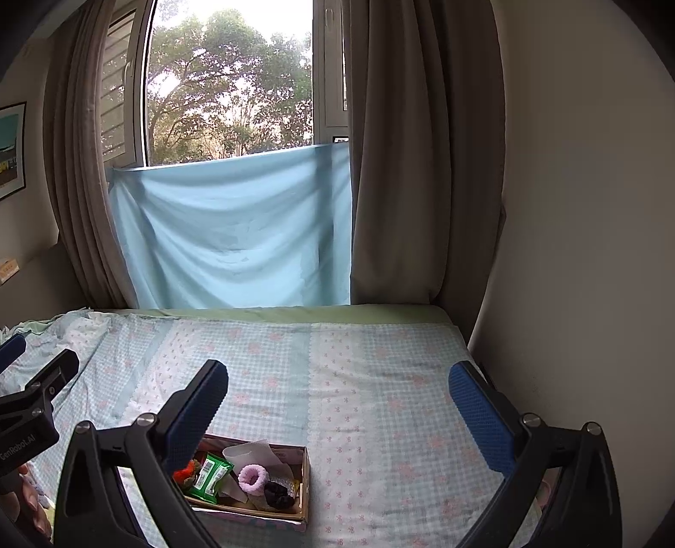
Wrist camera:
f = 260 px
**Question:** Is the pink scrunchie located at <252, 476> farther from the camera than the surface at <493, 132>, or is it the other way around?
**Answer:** surface at <493, 132>

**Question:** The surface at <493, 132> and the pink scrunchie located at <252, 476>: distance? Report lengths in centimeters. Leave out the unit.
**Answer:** 115.7

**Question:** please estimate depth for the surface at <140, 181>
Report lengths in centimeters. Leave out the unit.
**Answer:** 93.4

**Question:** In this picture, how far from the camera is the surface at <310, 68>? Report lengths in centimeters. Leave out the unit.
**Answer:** 86.4

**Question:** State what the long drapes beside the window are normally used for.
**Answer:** They are used to block light and give privacy.

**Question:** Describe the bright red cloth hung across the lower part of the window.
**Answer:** The cloth is light blue, not red.

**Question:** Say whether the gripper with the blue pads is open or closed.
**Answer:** It is open.

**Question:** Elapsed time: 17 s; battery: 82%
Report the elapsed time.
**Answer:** 17 s

